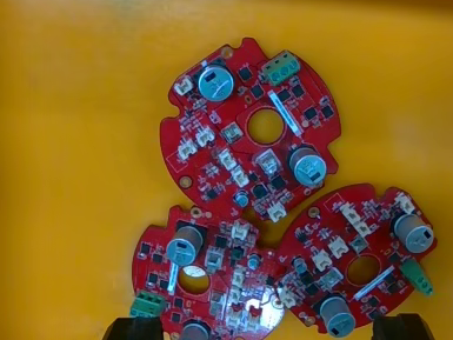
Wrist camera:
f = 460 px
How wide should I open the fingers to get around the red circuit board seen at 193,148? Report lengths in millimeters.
around 91 millimeters
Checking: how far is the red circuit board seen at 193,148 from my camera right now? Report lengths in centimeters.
around 23.3 centimeters
